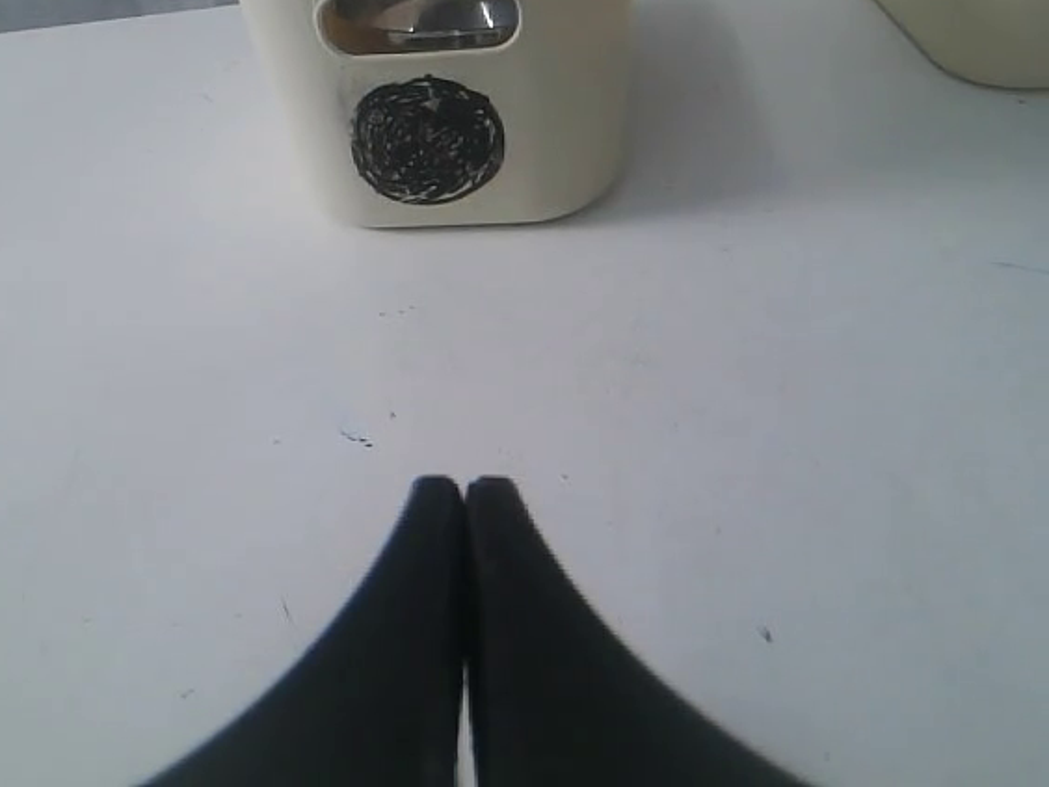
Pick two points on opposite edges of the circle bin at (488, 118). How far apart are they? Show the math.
Physical size ≈ 15.5 cm
Opposite edges: (263, 60), (629, 60)
Size in the image = 629 − 263 = 366 px
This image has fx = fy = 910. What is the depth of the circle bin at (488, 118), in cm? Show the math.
Depth = focal length × physical size / size in the image = 910 × 15.5 / 366 = 38.5 cm
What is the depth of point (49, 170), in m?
0.522
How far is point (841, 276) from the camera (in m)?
0.373
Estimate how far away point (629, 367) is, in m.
0.345
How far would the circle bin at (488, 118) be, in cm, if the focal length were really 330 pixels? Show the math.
Depth = focal length × physical size / size in the image = 330 × 15.5 / 366 = 14.0 cm
